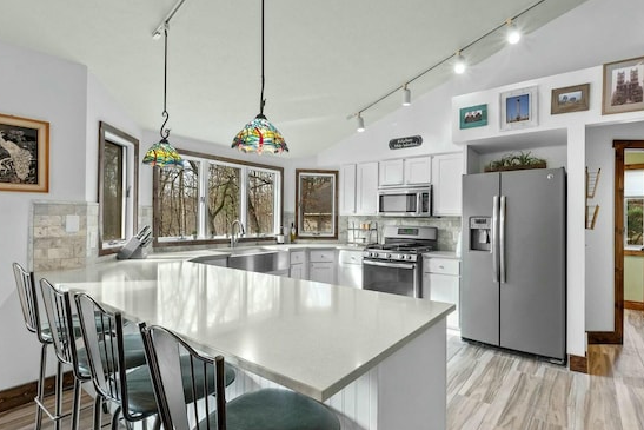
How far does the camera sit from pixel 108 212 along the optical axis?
334 centimetres

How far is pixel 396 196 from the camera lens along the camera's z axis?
4750mm

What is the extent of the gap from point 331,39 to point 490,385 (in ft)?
10.1

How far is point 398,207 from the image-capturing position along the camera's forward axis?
4716mm

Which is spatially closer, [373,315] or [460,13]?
[373,315]

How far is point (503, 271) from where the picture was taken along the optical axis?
3.40m

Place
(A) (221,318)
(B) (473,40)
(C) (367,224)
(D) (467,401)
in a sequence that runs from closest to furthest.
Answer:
(A) (221,318), (D) (467,401), (B) (473,40), (C) (367,224)

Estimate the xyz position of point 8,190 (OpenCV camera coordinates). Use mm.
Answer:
(-2095, -166, 2401)

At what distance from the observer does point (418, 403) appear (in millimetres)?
1394

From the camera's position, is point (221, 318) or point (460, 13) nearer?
point (221, 318)

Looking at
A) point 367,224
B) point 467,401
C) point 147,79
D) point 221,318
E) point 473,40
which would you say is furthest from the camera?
point 367,224

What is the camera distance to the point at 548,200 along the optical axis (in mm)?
3208

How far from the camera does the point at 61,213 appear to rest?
104 inches

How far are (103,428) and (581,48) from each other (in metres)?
5.00

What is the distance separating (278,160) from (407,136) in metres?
1.98

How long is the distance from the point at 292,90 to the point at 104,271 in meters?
2.43

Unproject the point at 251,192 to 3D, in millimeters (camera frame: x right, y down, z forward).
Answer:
(-1026, -326, 5215)

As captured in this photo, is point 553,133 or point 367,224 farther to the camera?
point 367,224

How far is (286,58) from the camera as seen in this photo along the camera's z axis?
320cm

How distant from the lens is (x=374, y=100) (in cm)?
448

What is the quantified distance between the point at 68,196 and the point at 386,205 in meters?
3.51

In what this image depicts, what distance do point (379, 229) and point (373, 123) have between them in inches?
60.1

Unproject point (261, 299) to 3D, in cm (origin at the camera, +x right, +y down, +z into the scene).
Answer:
(-28, 39, 168)
